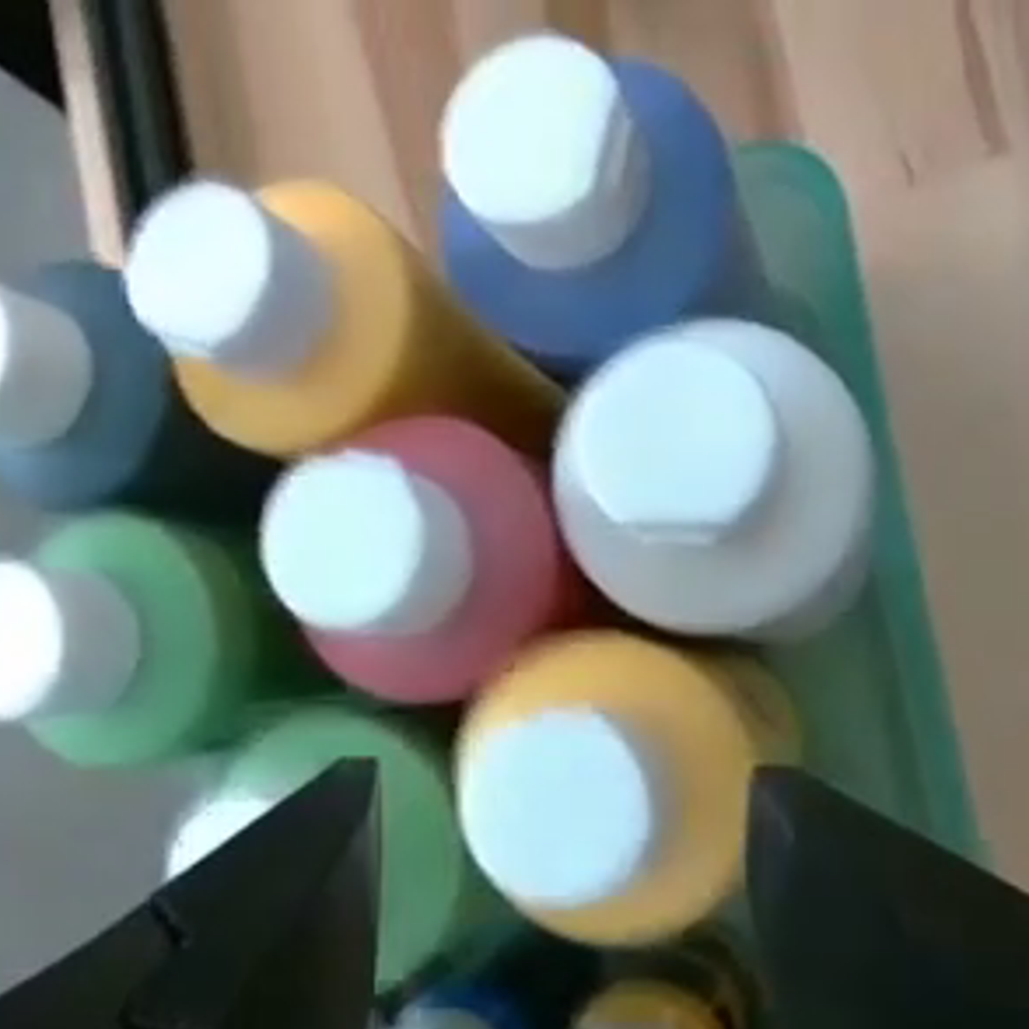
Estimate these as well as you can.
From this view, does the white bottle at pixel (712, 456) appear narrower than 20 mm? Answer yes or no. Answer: No.
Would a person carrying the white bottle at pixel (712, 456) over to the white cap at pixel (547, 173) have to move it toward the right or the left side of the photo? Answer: Left.
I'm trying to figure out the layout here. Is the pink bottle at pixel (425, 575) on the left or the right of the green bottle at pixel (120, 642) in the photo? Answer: Right.
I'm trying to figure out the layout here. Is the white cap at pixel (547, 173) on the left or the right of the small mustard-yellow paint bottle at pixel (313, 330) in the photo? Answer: Right.
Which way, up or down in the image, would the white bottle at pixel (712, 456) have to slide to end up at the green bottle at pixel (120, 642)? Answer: Down.
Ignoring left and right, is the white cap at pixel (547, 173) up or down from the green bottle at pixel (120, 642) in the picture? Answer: Up.
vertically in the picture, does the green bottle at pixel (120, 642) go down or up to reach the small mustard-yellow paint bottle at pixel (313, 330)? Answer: Up.
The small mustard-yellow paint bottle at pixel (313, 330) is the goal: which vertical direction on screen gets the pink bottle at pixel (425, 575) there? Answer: Up.
